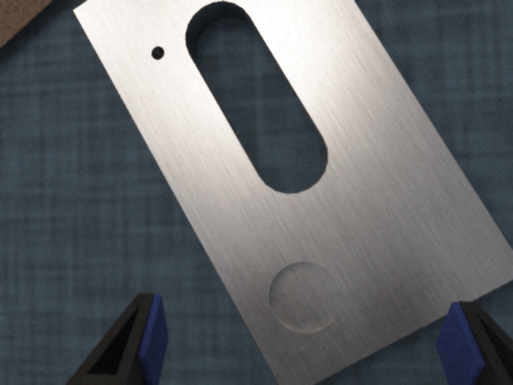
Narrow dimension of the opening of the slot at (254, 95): 2.8 centimetres
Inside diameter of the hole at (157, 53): 0.6 centimetres
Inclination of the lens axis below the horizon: 81 degrees
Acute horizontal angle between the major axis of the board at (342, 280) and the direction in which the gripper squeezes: 59 degrees
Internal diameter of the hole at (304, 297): 2.6 centimetres
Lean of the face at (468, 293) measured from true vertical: 90 degrees
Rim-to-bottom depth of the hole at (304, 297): 0.4 centimetres
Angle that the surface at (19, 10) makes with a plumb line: 41 degrees
